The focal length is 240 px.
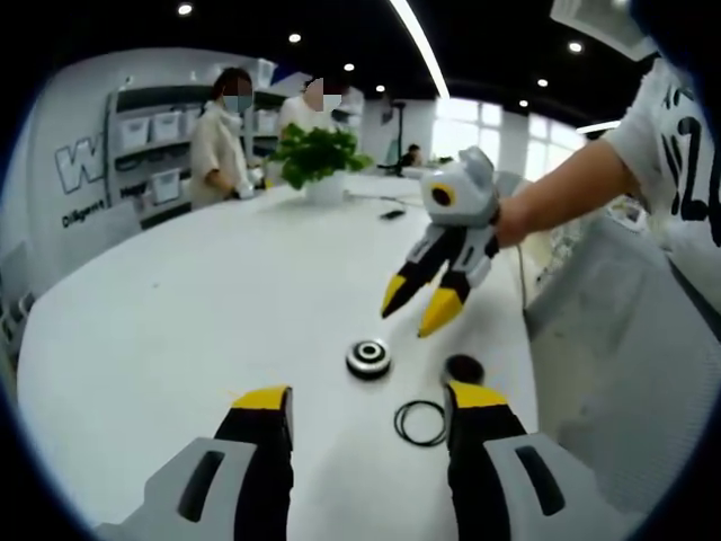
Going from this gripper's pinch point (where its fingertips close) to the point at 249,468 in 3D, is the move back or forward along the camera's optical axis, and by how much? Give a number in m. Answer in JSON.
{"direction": "back", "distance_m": 0.071}

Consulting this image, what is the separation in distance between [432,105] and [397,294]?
5511mm

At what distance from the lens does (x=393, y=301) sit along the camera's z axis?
0.247m

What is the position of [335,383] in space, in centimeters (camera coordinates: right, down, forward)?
(-2.8, 9.6, 20.1)

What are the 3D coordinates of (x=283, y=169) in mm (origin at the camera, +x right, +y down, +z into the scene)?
(-282, -368, 729)

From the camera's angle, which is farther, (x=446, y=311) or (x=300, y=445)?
(x=446, y=311)

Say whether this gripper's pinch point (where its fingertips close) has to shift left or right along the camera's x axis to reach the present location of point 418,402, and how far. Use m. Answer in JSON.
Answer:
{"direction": "right", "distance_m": 0.042}

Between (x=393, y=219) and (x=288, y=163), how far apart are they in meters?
0.401

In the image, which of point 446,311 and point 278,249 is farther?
point 278,249

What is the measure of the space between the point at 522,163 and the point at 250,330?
5523mm

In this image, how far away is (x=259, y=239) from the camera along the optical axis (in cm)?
52.0

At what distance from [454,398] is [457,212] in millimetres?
190

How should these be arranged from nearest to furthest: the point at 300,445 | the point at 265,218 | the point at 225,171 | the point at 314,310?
the point at 300,445 → the point at 314,310 → the point at 265,218 → the point at 225,171

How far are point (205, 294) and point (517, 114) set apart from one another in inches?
228.38

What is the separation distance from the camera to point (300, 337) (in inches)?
9.94

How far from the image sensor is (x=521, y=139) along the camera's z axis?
3.632 m

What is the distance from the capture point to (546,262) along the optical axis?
7.098 ft

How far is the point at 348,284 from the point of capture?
0.354 m

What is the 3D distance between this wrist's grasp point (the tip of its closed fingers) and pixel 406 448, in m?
0.082

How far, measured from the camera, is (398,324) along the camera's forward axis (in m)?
0.279

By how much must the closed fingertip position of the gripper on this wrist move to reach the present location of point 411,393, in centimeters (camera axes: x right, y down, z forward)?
(3.7, 4.5, 7.7)

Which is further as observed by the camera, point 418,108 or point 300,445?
point 418,108

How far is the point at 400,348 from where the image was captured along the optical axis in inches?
9.60

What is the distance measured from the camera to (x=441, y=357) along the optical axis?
231 mm

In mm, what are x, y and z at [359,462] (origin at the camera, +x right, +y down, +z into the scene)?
(-4, 134, 136)

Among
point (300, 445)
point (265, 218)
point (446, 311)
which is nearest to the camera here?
point (300, 445)

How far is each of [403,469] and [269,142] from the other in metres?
3.023
